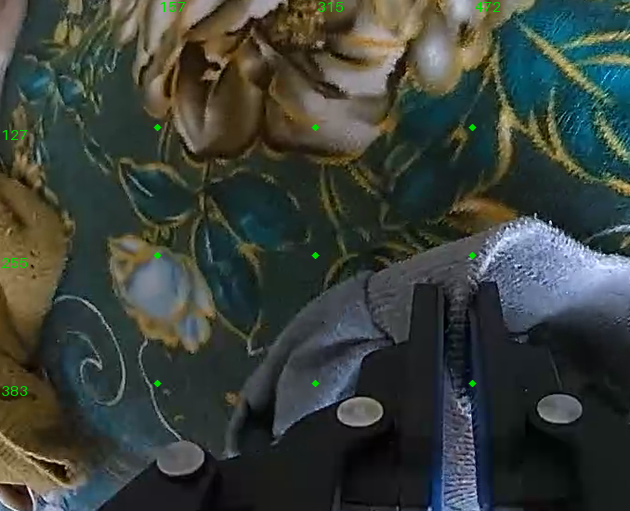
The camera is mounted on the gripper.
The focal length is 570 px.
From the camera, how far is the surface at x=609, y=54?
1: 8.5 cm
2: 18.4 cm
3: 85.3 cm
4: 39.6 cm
2: 18.4 cm
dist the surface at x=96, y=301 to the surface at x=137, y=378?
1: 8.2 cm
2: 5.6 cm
2: 5.6 cm
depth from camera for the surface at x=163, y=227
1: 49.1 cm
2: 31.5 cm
2: 31.5 cm
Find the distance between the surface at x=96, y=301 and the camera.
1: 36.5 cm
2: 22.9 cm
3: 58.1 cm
1: 36.5 cm
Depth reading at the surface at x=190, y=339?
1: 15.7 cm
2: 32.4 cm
2: 32.4 cm
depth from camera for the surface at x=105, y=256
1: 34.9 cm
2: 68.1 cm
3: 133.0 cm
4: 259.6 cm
1: 34.9 cm
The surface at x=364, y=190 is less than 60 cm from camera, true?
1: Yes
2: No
1: Yes
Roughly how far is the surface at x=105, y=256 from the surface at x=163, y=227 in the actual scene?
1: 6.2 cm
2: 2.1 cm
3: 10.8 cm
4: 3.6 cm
1: 6.2 cm
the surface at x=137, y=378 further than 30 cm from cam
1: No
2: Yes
2: Yes
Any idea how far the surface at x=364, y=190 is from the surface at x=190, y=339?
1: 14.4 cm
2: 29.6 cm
1: 14.4 cm
